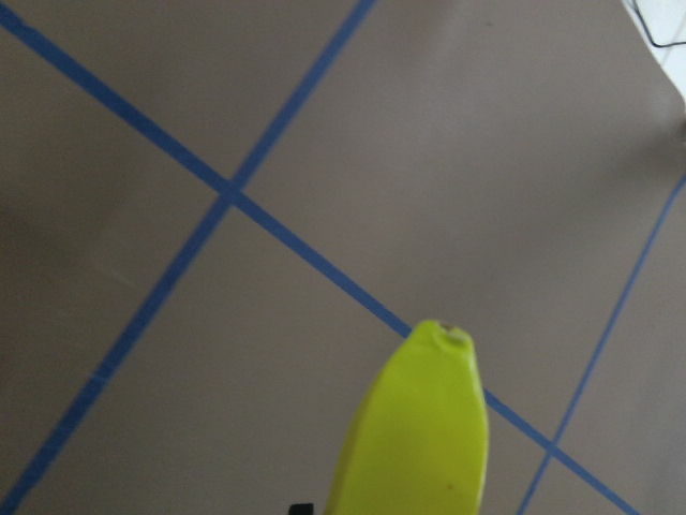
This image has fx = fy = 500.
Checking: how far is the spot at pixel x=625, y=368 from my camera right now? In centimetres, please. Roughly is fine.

The distance between the lens and the spot at pixel x=625, y=368 is 55 cm.

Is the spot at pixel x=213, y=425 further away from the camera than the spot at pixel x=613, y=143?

No.

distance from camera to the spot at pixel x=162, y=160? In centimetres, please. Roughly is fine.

The distance between the lens and the spot at pixel x=162, y=160 is 30 cm.

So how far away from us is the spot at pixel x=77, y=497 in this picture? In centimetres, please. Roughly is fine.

The range from the camera to the spot at pixel x=77, y=497 is 29 cm.

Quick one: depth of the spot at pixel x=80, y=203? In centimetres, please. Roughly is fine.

The camera sees the spot at pixel x=80, y=203 at a depth of 28 cm.

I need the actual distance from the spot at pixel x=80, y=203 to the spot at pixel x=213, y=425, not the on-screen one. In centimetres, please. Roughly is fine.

The distance separating the spot at pixel x=80, y=203 and the spot at pixel x=213, y=425 is roughly 16 cm.

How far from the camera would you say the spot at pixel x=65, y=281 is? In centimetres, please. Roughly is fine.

The spot at pixel x=65, y=281 is at a depth of 28 cm.

